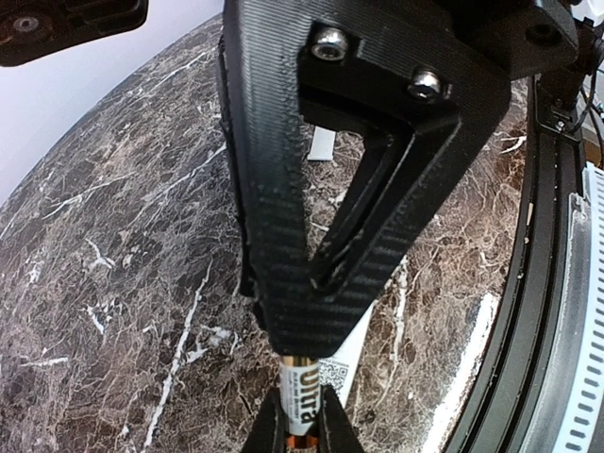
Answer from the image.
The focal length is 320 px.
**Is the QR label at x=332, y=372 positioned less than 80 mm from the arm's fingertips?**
No

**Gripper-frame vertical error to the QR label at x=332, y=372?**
Down 82 mm

